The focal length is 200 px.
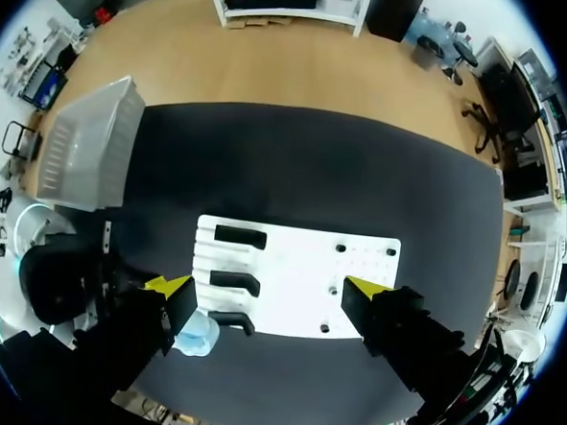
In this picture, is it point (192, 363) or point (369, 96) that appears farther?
point (369, 96)

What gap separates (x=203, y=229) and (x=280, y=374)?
26.5 centimetres

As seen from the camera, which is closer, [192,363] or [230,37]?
[192,363]

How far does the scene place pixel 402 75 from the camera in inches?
43.15

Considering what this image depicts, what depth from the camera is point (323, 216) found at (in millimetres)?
274

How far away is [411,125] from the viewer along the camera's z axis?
106.0cm

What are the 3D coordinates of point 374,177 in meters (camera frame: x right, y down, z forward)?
(0.136, -0.051, 0.279)

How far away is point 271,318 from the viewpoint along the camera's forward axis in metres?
0.257

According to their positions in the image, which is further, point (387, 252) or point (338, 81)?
point (338, 81)

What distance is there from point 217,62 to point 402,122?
4.398 feet

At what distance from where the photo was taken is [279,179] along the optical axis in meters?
0.278

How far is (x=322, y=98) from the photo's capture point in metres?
1.073

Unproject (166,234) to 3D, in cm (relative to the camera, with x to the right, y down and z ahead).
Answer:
(-17.6, 3.4, 27.0)

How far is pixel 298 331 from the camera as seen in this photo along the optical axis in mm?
256

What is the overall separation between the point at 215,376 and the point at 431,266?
16.29 inches

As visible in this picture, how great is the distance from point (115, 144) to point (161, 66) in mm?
1574

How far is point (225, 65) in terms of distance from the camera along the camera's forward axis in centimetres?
110.6

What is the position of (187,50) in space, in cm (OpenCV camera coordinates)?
(-77.8, -133.1, 112.6)

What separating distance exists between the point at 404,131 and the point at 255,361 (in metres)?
0.451

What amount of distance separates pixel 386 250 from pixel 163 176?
357 mm

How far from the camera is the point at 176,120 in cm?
28.6
